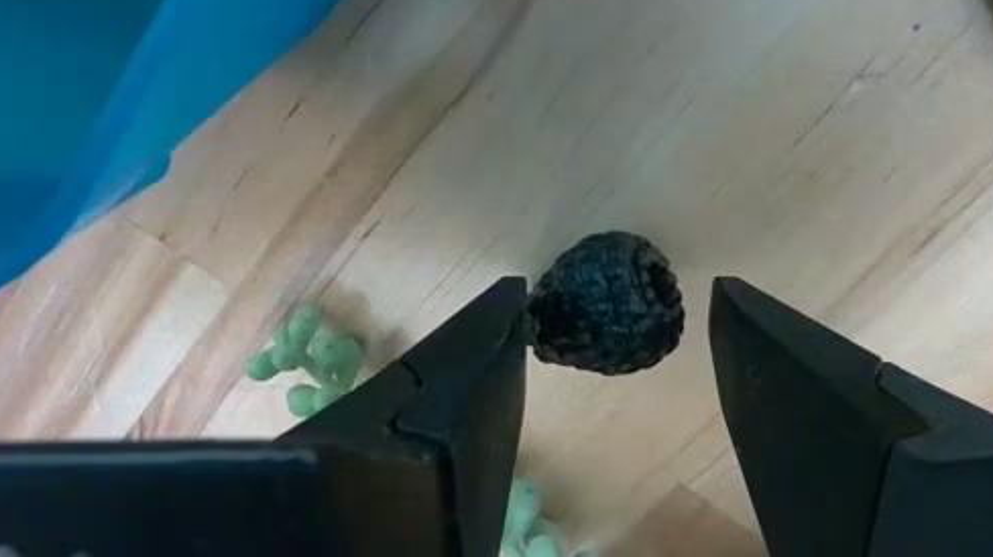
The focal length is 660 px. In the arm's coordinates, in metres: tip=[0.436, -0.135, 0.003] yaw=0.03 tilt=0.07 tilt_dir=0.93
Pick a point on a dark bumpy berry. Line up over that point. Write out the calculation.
Dark bumpy berry: pixel (603, 299)
Going straight down, the gripper lands at: (630, 312)
Error right in the image ≈ -0.005 m
Error up in the image ≈ 0.003 m
Image right, in the arm's axes = (cos(yaw), sin(yaw)) = (cos(0.03), sin(0.03)) = (1.000, 0.030)
Image up, in the arm's axes = (-sin(yaw), cos(yaw)) = (-0.030, 1.000)
Move = error right × image right + error up × image up = -0.005 × (1.000, 0.030) + 0.003 × (-0.030, 1.000) = (-0.005, 0.003) m
Target = tip + move = (0.436, -0.135) + (-0.005, 0.003) = (0.431, -0.132) m
Length of the move = √((-0.005)² + 0.003²) = 0.006 m
Lined up before the move (within 0.02 m)? 0.006 < 0.02, so yes
